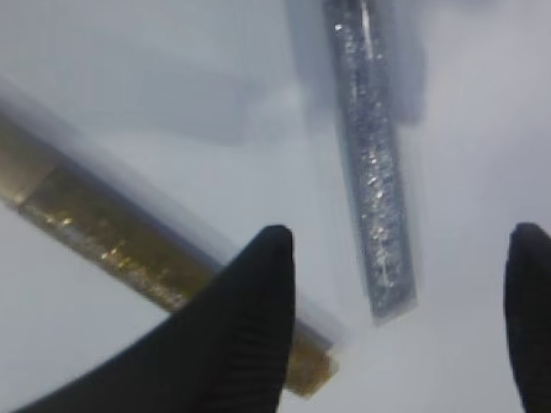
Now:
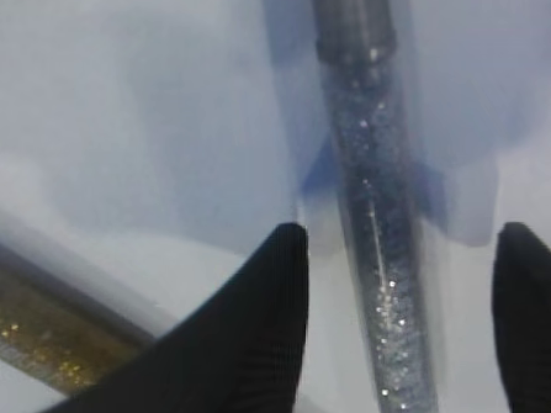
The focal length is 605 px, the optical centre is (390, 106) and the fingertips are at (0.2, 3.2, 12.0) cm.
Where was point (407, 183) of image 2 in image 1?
[387, 83]
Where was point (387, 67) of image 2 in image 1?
out of view
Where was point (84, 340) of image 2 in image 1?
[130, 231]
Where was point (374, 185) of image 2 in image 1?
[362, 87]
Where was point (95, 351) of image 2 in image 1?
[141, 241]
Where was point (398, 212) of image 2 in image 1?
[381, 107]
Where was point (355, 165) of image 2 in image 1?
[347, 71]
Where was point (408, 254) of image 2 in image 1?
[390, 146]
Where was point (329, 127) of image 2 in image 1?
[327, 41]
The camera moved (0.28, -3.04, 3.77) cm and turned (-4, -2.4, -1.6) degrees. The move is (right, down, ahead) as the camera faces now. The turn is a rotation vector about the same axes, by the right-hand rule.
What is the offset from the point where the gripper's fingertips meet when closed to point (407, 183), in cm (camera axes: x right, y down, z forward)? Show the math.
Match in image 1: (387, 83)
Lens distortion: small
With the camera's turn undone = (387, 83) rotated by (4, 2.4, 1.6) degrees = (414, 41)
Disparity in y = 41 - 183 = -142 px
Pixels from centre = 41 - 106 = -65 px
Depth = (focal length * move down - pixels from centre * move ahead) / disparity = (605 * (-3.04) - (-65) * 3.77) / (-142) = (-1839.2 - (-245.05)) / (-142) = -1594.15 / (-142) = 11.2 cm
Right of the camera = (x - centre x) * depth / focal length = (407 - 390) * 11.2 / 605 = 0.3 cm
Down from the camera = (y - centre y) * depth / focal length = (183 - 106) * 11.2 / 605 = 1.4 cm
Offset = (right, down, depth) - fingertips = (0.3, 1.4, 11.2) - (0.2, 3.2, 12.0) = (0.1, -1.8, -0.8) cm
Would the fingertips close on that exact spot? no
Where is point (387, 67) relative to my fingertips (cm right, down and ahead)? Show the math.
Match in image 1: out of view, so can't triangulate
Depth by eye: about 10.4 cm
Right of the camera = (x - centre x) * depth / focal length = (387 - 390) * 10.4 / 605 = -0.1 cm
Down from the camera = (y - centre y) * depth / focal length = (67 - 106) * 10.4 / 605 = -0.7 cm
Offset = (right, down, depth) - fingertips = (-0.1, -0.7, 10.4) - (0.2, 3.2, 12.0) = (-0.3, -3.9, -1.6) cm
Would the fingertips close on that exact spot? no
